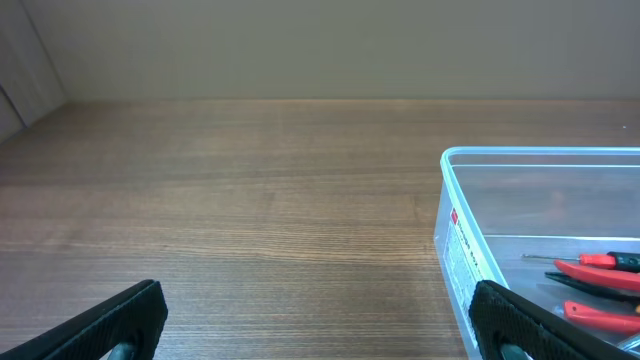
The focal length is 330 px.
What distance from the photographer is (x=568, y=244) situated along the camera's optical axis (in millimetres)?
313

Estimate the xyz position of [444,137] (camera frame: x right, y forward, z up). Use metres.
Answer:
(0.185, 0.486, 0.066)

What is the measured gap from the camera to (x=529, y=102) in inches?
22.77

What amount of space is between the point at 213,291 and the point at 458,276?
203mm

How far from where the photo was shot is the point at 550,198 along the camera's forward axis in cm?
29.4

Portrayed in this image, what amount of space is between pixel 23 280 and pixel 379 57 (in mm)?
558

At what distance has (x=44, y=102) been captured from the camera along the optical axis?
1.957 feet

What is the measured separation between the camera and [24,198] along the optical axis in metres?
0.393

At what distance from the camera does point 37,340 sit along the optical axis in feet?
0.198

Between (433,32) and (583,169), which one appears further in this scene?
(433,32)

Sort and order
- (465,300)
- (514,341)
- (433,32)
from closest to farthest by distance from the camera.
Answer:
(514,341)
(465,300)
(433,32)

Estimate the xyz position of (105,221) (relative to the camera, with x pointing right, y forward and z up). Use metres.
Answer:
(-0.239, 0.356, -0.045)

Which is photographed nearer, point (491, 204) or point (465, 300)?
point (465, 300)

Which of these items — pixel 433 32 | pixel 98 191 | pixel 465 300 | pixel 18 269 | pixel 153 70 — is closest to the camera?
pixel 465 300

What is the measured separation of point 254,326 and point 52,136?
0.507 m

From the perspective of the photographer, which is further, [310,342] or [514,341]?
[310,342]

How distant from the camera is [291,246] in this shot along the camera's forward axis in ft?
1.054

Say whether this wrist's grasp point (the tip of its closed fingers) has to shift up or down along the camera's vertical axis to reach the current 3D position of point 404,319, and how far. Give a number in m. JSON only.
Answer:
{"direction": "down", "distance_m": 0.076}

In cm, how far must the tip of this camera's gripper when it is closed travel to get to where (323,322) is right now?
17.9

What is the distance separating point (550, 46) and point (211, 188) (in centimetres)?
58.8

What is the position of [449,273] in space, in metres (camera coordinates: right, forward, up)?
(0.109, 0.273, -0.078)

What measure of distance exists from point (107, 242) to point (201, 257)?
106mm

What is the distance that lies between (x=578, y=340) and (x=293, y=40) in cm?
57.9

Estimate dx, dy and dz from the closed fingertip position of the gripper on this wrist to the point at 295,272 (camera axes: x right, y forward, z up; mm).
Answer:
(-22, 201, -50)

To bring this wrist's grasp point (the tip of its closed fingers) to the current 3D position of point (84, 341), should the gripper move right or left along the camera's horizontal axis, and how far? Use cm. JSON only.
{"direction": "left", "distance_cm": 4.6}

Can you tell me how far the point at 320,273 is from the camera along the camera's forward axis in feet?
0.967

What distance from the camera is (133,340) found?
0.081 m
